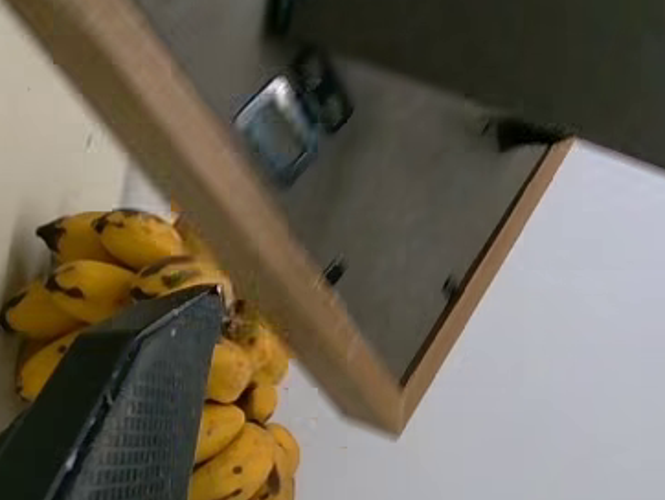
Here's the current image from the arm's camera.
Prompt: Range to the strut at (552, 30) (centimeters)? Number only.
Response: 16.1

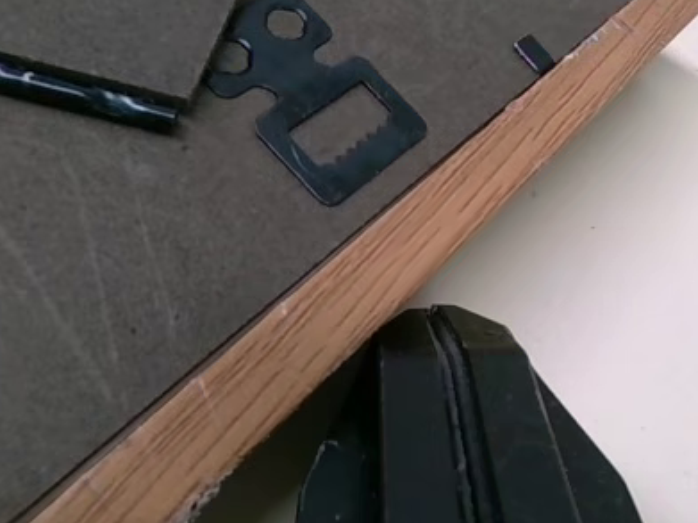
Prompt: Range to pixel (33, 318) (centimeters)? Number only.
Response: 7.5

